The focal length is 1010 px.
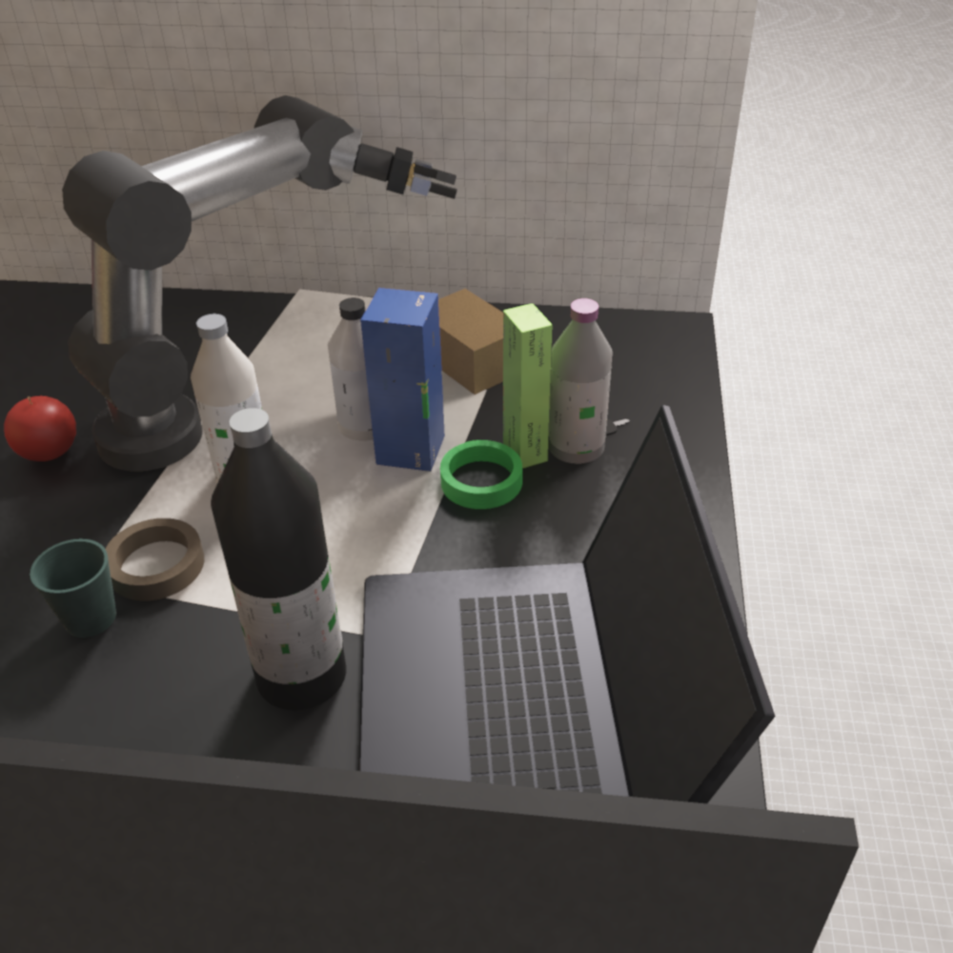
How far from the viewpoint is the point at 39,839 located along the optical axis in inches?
29.74

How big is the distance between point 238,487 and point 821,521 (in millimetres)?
1618

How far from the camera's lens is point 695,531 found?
0.834 meters

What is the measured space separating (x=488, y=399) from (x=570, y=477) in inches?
7.28

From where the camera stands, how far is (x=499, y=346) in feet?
4.303

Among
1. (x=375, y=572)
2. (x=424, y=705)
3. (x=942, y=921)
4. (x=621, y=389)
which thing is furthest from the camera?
(x=942, y=921)

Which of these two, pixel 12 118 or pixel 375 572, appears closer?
pixel 375 572

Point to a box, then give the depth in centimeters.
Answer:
[526, 383], 113.7 centimeters

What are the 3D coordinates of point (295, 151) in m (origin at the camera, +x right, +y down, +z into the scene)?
(-0.231, -0.417, 1.297)

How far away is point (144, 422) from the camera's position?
120.8 cm

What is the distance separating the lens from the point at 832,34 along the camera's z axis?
4.496 m

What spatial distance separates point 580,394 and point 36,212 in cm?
101.0

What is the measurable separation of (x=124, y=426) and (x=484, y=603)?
19.72 inches

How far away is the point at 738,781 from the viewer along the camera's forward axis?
889 mm

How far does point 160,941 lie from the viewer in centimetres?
84.8

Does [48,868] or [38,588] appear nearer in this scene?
[48,868]

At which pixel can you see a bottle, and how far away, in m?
[278,567], 0.832 m

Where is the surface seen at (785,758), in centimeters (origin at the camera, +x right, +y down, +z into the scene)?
(51.8, 47.2, 169.9)

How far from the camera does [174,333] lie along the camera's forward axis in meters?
1.459
